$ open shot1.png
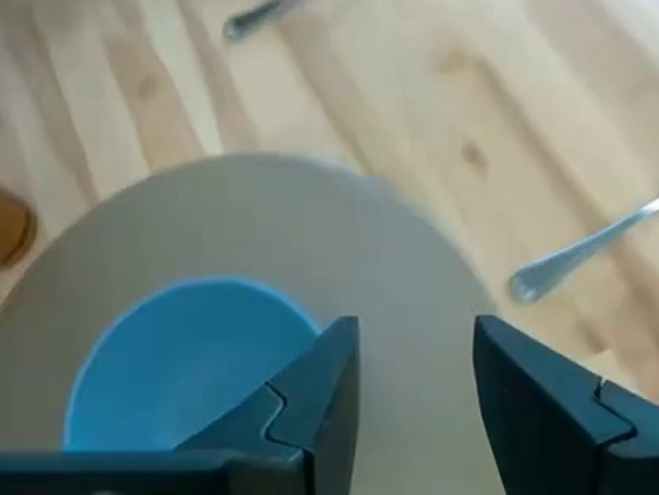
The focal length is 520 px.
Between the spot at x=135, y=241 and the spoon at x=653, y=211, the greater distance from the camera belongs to the spot at x=135, y=241.
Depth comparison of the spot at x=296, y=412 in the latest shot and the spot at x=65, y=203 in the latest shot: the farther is the spot at x=65, y=203 in the latest shot.
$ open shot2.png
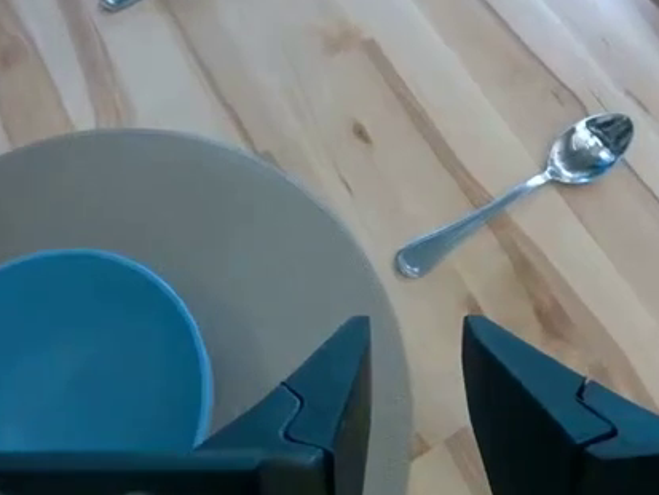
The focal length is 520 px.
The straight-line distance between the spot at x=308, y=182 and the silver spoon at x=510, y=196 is 5.3 in.
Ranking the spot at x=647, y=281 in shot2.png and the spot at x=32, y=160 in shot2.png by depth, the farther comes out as the spot at x=32, y=160 in shot2.png.
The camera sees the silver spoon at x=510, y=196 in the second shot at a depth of 13.2 in.
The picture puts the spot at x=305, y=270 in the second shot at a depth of 13.1 in.
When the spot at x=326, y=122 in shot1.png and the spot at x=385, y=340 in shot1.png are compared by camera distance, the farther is the spot at x=326, y=122 in shot1.png.
